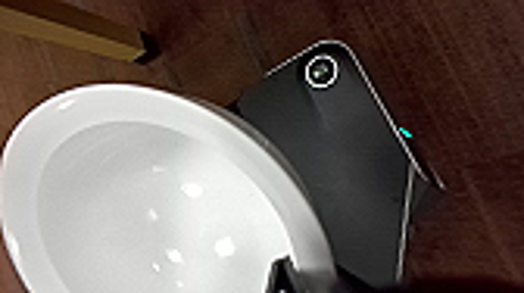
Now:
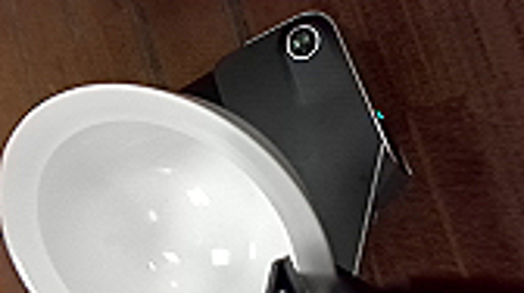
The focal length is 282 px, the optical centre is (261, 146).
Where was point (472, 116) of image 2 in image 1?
out of view
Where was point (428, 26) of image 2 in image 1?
[477, 82]
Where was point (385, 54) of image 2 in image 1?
[431, 112]
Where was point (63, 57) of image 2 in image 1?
hidden
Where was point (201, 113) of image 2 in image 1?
moved
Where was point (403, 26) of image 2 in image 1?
[449, 83]
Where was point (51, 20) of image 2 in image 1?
hidden
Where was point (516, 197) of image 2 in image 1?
out of view
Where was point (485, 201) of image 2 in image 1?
out of view
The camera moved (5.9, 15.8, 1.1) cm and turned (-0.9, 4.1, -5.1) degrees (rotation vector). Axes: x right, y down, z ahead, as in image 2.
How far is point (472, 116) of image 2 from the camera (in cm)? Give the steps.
Match in image 1: out of view, so can't triangulate
Depth by eye ≈ 60.4 cm
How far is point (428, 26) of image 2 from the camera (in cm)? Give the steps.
Match in image 1: (477, 82)
Lens distortion: small
Without the rotation = (477, 82) rotated by (0.9, -4.1, 5.1) degrees = (452, 98)
Shift in y = 98 − 26 = 72 px
Pixels from centre = 98 − 146 = -48 px
Depth = (focal length × move down − pixels from centre × move ahead) / shift = (282 × 15.8 − (-48) × 1.1) / 72 = (4455.6 − (-52.8)) / 72 = 4508.4 / 72 = 62.6 cm
